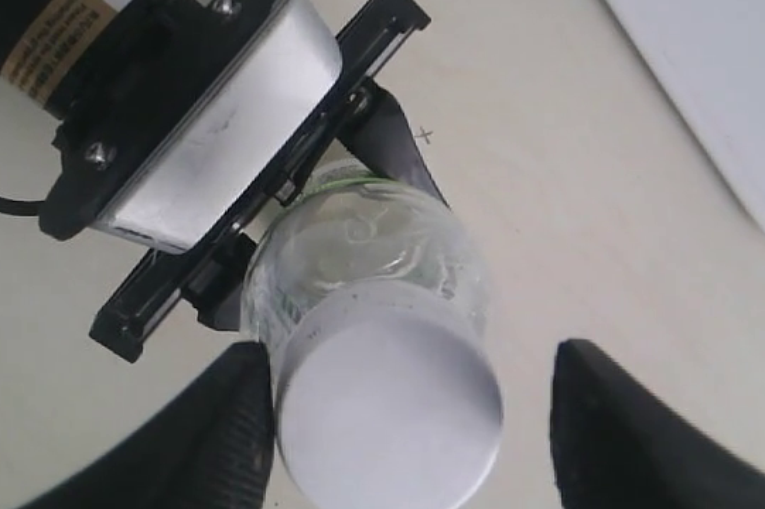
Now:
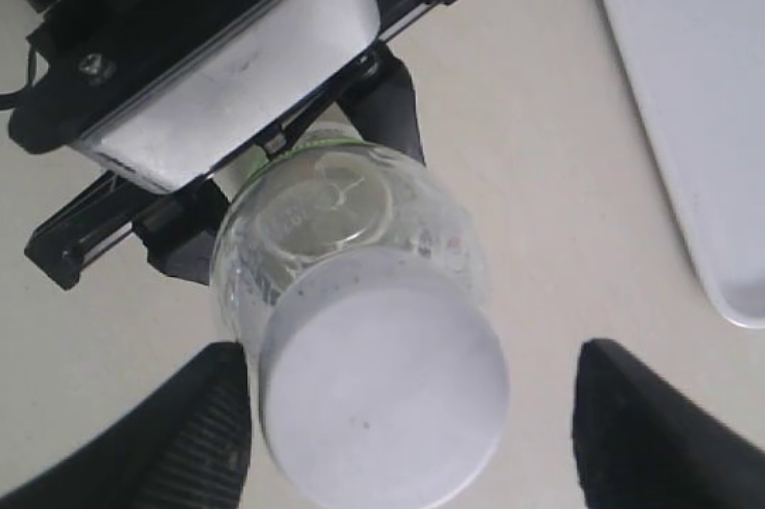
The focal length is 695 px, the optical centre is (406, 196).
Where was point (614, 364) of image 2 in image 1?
on the gripper
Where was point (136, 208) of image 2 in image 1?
[179, 274]
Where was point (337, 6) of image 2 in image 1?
[296, 54]
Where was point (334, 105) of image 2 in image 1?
[335, 142]
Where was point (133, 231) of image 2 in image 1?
[182, 296]
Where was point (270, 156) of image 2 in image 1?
[284, 203]
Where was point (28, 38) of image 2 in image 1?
[54, 143]
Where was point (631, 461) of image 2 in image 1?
on the gripper
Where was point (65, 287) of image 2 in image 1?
[131, 360]
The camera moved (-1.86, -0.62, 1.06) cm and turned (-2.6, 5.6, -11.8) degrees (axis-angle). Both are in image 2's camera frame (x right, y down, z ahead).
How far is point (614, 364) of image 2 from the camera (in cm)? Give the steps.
In image 1: it moves with the camera, so can't triangulate
Depth ~ 10.5 cm
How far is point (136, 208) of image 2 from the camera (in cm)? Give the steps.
In image 1: (179, 274)
Lens distortion: small
Without the rotation = (179, 274) rotated by (2.6, -5.6, 11.8) degrees = (94, 188)
Parallax in x = 94 - 136 = -42 px
Pixels from centre = 94 - 406 = -312 px
Depth = (focal length * move right - pixels from centre * move ahead) / parallax = (695 * (-1.86) - (-312) * 1.06) / (-42) = (-1292.7 - (-330.72)) / (-42) = -961.98 / (-42) = 22.9 cm
